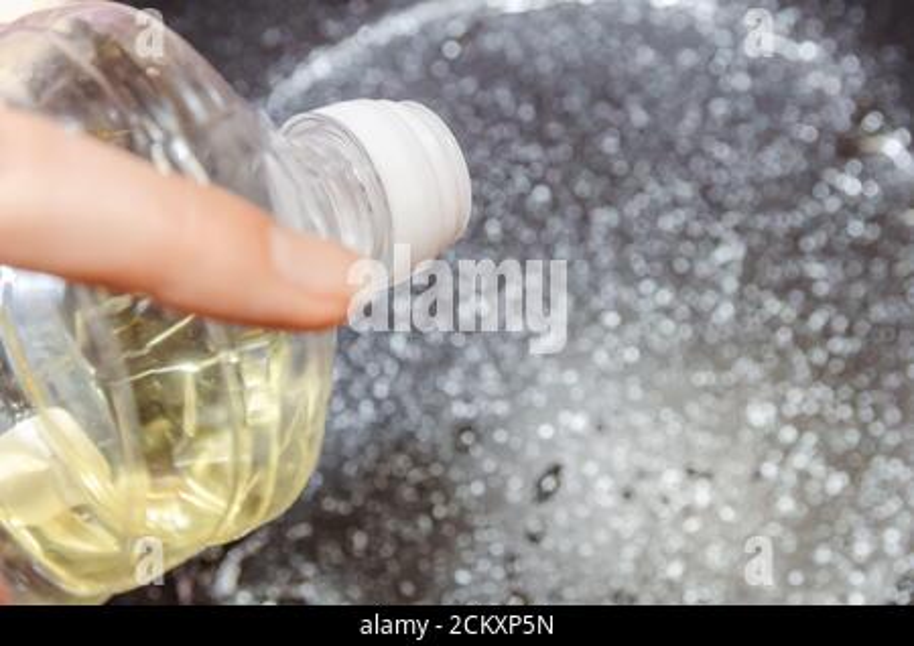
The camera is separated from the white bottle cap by 30.4 centimetres.
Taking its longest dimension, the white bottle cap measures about 2.7 centimetres.
